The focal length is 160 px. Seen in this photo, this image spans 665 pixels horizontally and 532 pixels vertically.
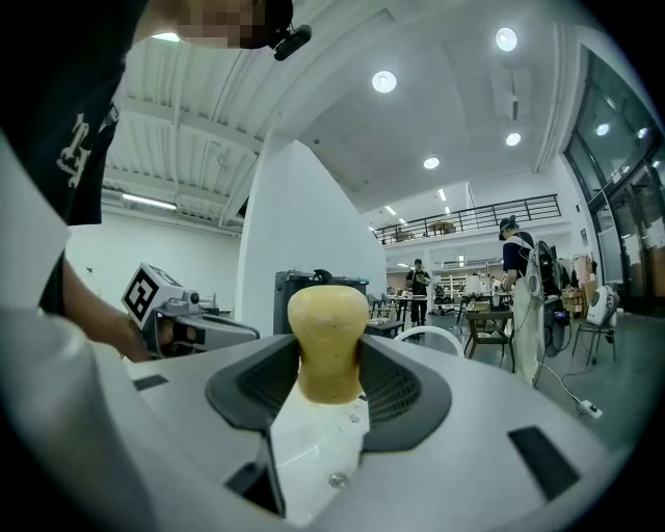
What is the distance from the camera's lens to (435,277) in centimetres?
508.6

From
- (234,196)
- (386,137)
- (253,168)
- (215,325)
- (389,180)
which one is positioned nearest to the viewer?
(215,325)

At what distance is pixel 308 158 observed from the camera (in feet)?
8.90

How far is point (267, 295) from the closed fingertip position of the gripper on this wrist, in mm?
1108

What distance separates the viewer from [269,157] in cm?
116.8

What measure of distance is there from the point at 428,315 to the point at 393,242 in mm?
3238

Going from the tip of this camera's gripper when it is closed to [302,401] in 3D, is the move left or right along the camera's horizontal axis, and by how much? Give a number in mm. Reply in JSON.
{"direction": "left", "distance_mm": 104}

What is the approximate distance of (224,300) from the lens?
3.77 meters

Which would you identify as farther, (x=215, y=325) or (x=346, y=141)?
(x=346, y=141)

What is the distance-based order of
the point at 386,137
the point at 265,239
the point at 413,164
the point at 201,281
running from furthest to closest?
1. the point at 413,164
2. the point at 386,137
3. the point at 201,281
4. the point at 265,239

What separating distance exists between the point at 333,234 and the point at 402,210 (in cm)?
664.3

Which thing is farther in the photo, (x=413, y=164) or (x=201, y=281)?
(x=413, y=164)

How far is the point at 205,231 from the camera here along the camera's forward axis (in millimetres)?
3498

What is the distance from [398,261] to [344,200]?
4348 millimetres

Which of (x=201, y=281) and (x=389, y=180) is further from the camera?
(x=389, y=180)

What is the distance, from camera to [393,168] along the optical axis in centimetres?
549.2

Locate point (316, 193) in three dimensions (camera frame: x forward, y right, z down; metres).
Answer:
(2.631, -0.275, -1.195)

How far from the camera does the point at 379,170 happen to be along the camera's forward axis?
573.9 centimetres

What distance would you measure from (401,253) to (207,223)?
6708 mm

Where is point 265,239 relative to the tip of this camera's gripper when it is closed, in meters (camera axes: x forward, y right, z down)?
(1.014, -0.493, -0.218)

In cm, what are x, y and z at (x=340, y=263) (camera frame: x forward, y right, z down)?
(279.4, 14.9, 3.5)

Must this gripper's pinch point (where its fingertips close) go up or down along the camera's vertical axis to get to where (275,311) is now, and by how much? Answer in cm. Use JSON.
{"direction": "down", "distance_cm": 45.0}

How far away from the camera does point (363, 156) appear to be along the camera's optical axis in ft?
16.82

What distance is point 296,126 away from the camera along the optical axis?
118.5 centimetres

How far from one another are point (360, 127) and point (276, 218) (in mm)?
4913

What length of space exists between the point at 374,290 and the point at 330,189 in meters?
2.54

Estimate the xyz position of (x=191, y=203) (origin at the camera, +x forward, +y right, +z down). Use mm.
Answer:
(2730, -3186, -1325)
